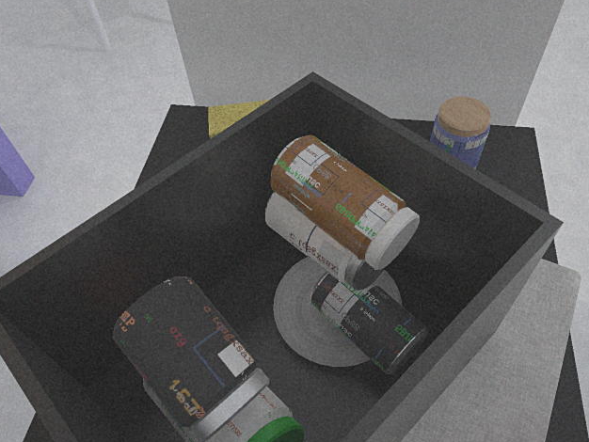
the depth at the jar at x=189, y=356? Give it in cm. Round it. About 36 cm.
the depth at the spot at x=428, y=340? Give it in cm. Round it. About 60 cm.
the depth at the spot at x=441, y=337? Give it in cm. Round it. About 38 cm.
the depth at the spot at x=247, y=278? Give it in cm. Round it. About 67 cm.
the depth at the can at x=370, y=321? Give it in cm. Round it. About 54 cm.
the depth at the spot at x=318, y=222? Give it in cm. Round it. About 48 cm.
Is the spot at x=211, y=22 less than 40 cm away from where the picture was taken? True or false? False.
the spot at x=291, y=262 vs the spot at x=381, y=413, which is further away The spot at x=291, y=262.
